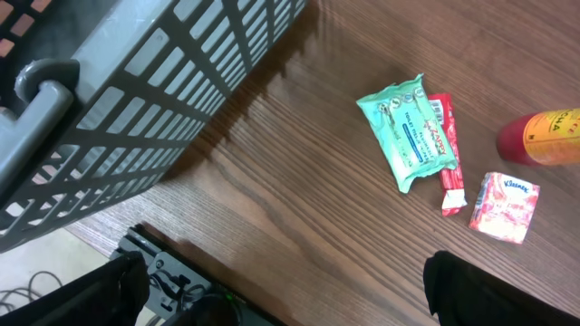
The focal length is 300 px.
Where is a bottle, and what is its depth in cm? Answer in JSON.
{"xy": [538, 139], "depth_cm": 30.5}
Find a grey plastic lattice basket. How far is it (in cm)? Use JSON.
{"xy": [125, 100], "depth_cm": 15.5}
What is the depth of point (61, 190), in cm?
16.4
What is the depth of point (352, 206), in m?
0.373
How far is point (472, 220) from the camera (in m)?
0.361
